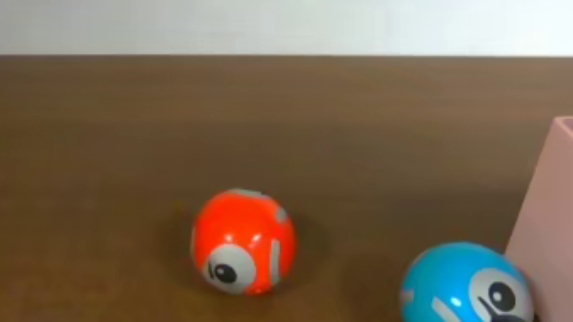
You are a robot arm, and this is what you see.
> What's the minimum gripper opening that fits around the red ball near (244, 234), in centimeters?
5.5 centimeters
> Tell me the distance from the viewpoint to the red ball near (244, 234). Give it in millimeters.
290 millimeters
